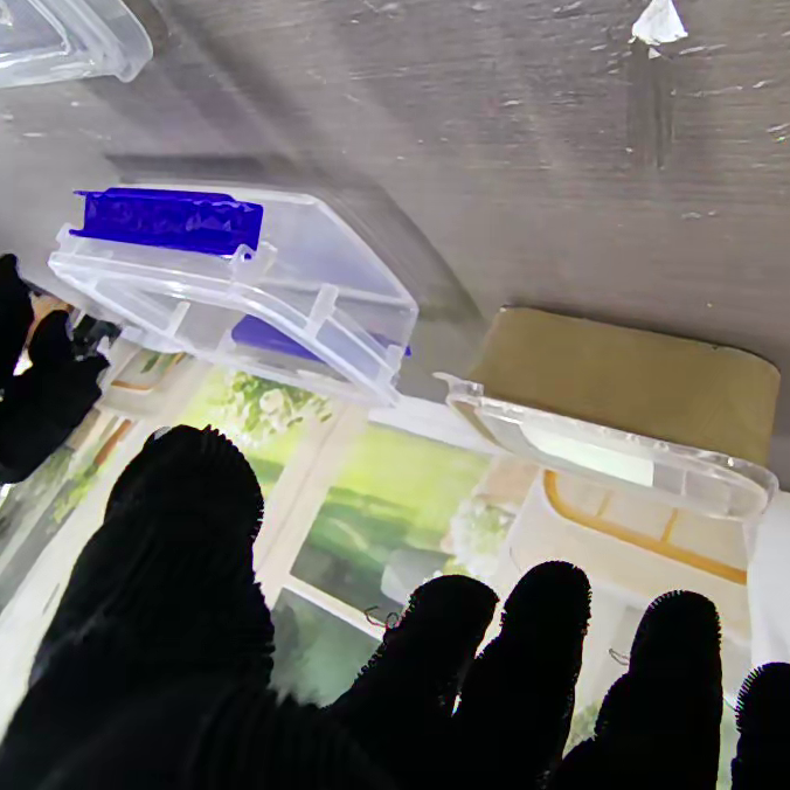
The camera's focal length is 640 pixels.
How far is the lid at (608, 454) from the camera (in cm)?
30.8
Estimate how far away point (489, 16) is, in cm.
17.2
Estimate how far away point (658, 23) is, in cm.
15.4
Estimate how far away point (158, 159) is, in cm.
35.4
